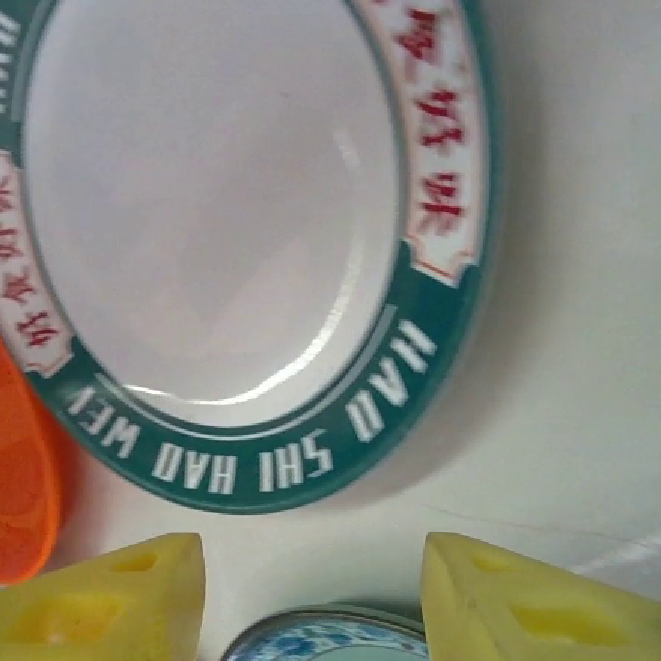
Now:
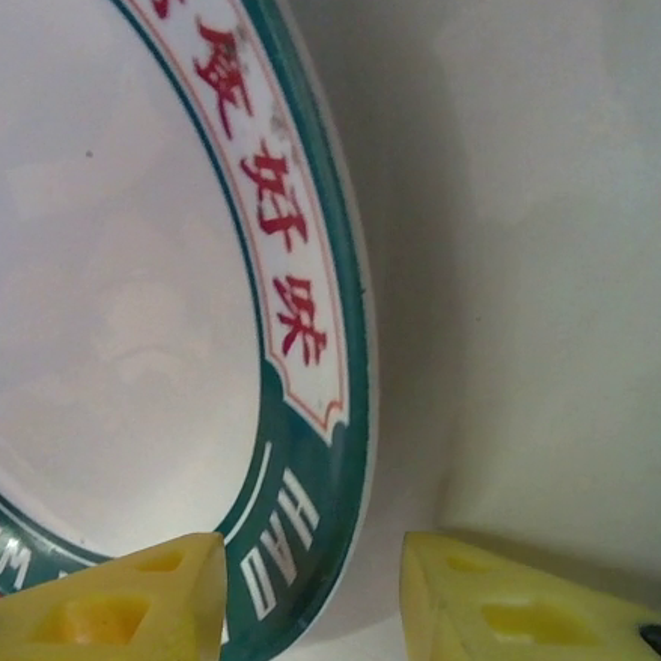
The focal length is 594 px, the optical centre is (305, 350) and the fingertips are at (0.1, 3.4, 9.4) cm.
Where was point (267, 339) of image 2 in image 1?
[405, 224]
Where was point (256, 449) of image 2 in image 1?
[376, 314]
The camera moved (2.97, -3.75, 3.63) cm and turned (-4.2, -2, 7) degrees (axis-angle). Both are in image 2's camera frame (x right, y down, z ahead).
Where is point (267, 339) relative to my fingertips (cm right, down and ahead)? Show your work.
Match in image 1: (405, 224)
Lens distortion: small
Without the rotation = (405, 224) rotated by (4.2, 2, -7) degrees = (409, 164)
Disparity in y = 164 − 339 = -175 px
Pixels from centre = 164 − 350 = -186 px
Depth = (focal length × move down − pixels from centre × move ahead) ÷ disparity = (594 × (-3.75) − (-186) × 3.63) ÷ (-175) = (-2227.5 − (-675.18)) ÷ (-175) = -1552.32 ÷ (-175) = 8.9 cm
Right of the camera = (x − centre x) × depth ÷ focal length = (267 − 305) × 8.9 ÷ 594 = -0.6 cm
Down from the camera = (y − centre y) × depth ÷ focal length = (339 − 350) × 8.9 ÷ 594 = -0.2 cm
Offset = (right, down, depth) − fingertips = (-0.6, -0.2, 8.9) − (0.1, 3.4, 9.4) = (-0.7, -3.6, -0.5) cm
Would the fingertips close on that exact spot? no
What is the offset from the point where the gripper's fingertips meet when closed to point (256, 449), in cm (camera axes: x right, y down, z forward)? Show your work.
Match in image 1: (376, 314)
Lens distortion: small
Without the rotation = (376, 314) rotated by (4.2, 2, -7) degrees = (390, 260)
Disparity in y = 260 − 449 = -189 px
Pixels from centre = 260 − 350 = -90 px
Depth = (focal length × move down − pixels from centre × move ahead) ÷ disparity = (594 × (-3.75) − (-90) × 3.63) ÷ (-189) = (-2227.5 − (-326.7)) ÷ (-189) = -1900.8 ÷ (-189) = 10.1 cm
Right of the camera = (x − centre x) × depth ÷ focal length = (256 − 305) × 10.1 ÷ 594 = -0.8 cm
Down from the camera = (y − centre y) × depth ÷ focal length = (449 − 350) × 10.1 ÷ 594 = 1.7 cm
Offset = (right, down, depth) − fingertips = (-0.8, 1.7, 10.1) − (0.1, 3.4, 9.4) = (-0.9, -1.7, 0.7) cm
Would the fingertips close on that exact spot? maybe
